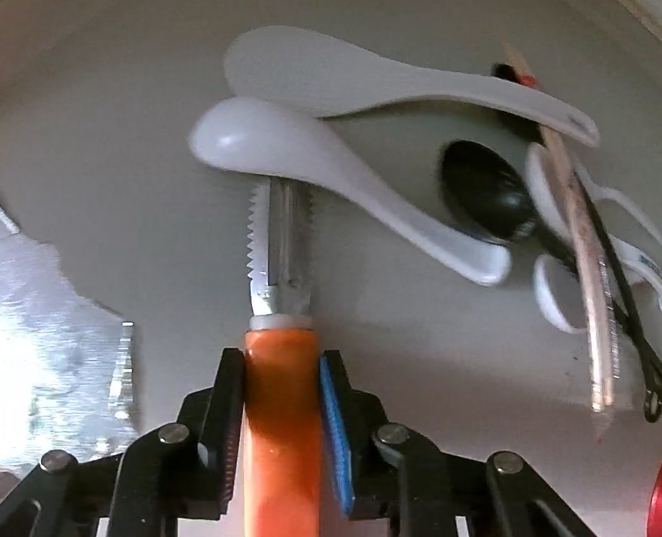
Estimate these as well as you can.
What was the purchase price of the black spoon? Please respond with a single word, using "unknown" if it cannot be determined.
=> Unknown
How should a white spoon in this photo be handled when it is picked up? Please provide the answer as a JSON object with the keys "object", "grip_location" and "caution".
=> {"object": "white spoon", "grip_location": "handle", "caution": "Lift gently and avoid knocking it against nearby utensils."}
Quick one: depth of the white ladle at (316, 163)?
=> 13.5 centimetres
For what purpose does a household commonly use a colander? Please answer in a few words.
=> Draining water from food
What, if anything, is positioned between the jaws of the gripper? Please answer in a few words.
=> The orange handle of a serrated utensil
